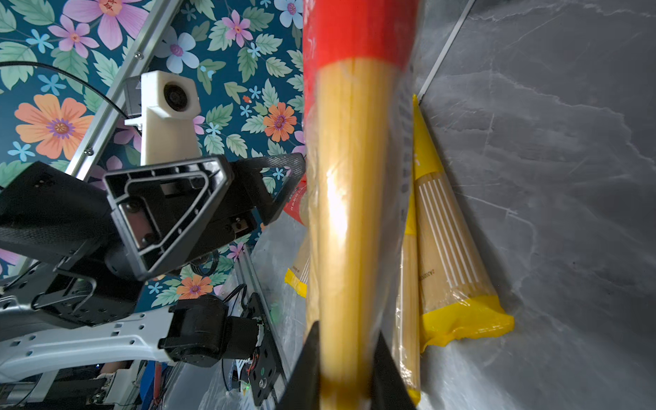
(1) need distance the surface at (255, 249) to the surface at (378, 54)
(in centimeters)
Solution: Approx. 65.5 cm
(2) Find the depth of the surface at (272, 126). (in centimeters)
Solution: Approx. 68.5 cm
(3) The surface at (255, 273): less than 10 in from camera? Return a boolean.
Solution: False
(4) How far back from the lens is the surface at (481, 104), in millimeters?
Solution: Approx. 273 mm
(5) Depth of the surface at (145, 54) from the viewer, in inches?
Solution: Approx. 19.7 in
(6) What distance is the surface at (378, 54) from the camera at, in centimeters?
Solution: Approx. 5.1 cm
